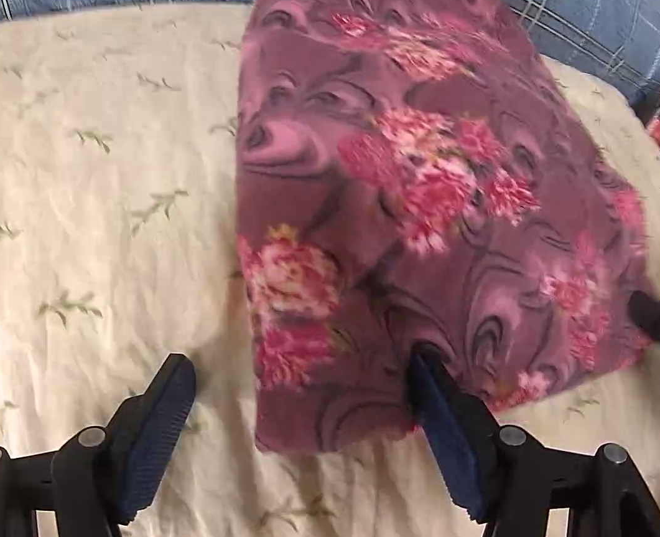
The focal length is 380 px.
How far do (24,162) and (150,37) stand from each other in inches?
5.02

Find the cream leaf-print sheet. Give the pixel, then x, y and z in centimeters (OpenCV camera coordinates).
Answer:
[10, 225], at (-14.6, -1.9, 12.9)

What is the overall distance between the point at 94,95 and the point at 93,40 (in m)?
0.067

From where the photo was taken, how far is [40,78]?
16.6 cm

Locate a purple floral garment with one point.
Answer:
[402, 175]

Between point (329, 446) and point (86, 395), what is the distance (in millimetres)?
91

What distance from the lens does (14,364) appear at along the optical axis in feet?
0.358

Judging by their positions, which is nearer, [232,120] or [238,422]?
[238,422]

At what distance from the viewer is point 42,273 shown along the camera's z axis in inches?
5.04

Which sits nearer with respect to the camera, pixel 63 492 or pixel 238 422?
pixel 63 492

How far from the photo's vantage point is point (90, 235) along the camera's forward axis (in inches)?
5.53

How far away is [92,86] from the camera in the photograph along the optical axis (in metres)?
0.175

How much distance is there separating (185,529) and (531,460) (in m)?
0.113

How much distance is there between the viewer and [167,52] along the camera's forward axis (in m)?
0.204

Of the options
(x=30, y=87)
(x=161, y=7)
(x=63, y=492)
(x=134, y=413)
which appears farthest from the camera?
(x=161, y=7)

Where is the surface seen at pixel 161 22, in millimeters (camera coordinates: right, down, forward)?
(-120, -179, 216)

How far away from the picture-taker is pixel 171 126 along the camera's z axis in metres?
0.177

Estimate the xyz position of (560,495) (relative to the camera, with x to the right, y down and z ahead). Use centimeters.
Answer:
(5.0, 4.9, 6.0)

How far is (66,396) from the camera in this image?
11.3 cm
